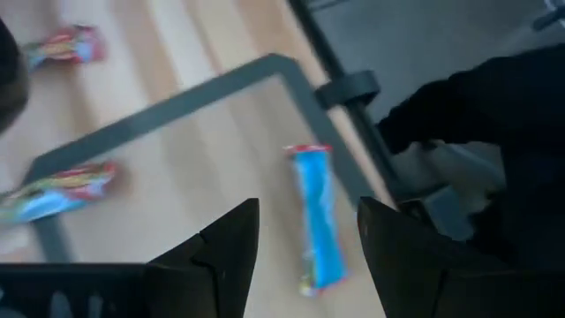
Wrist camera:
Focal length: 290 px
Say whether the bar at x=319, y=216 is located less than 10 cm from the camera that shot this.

No

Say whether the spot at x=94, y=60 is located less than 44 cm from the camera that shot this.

Yes

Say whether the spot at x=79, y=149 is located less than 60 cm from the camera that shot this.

Yes

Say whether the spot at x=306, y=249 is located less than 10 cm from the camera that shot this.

No

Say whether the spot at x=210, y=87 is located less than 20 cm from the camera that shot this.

No

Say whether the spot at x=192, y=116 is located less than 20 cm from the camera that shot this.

No

